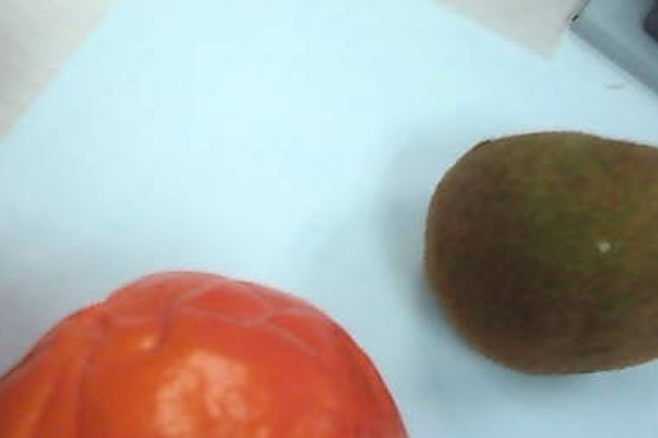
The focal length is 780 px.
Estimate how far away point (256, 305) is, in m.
0.11
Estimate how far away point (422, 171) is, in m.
0.22
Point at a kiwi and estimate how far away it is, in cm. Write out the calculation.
Location: (581, 255)
Edges: (580, 134), (580, 372)
Apparent size = 372 - 134 = 238 px
Physical size ≈ 5.4 cm
Distance from the camera = focal length × physical size / apparent size = 780 × 5.4 / 238 = 17.7 cm
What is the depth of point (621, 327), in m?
0.17
